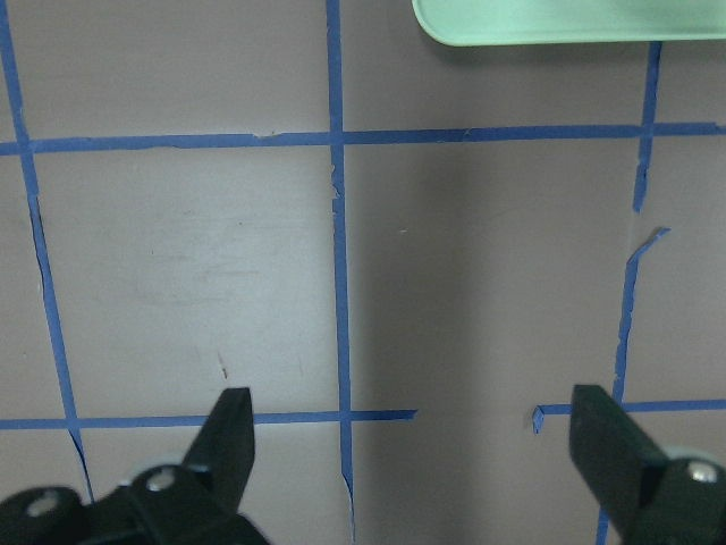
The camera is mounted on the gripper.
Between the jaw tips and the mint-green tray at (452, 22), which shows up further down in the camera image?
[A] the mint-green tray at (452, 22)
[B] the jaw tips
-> B
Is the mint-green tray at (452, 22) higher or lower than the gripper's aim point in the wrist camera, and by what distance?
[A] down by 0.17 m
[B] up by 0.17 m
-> B
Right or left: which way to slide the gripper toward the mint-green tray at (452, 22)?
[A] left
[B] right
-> B
